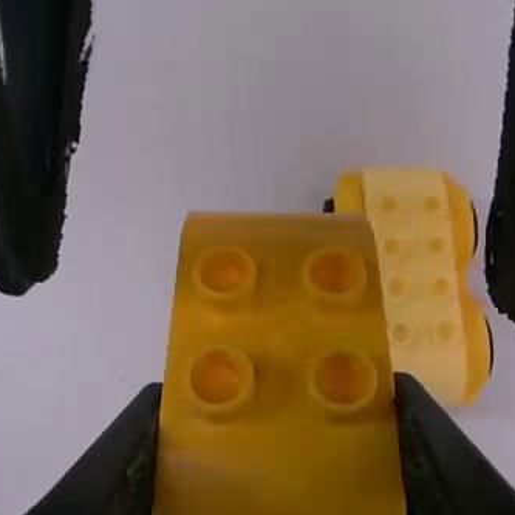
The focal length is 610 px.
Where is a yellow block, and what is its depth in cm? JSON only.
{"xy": [280, 439], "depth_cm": 7.7}
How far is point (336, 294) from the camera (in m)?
0.088
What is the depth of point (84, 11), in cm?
9.6
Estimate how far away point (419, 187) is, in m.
0.234
